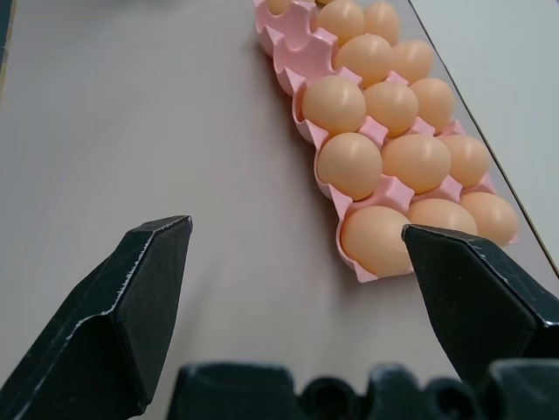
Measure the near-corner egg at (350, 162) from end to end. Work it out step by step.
True size ≈ 3.9 cm
Endpoints: (322, 147), (380, 179)
Size in the image = sqrt((380 - 322)^2 + (179 - 147)^2) = 66 px
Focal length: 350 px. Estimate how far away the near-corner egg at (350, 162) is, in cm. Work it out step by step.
Depth = focal length * true size / size in the image = 350 * 3.9 / 66 = 20.7 cm
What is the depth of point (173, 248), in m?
0.087
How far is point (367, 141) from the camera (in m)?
0.202
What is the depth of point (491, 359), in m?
0.066
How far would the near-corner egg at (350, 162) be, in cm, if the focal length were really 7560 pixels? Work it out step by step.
Depth = focal length * true size / size in the image = 7560 * 3.9 / 66 = 446.7 cm
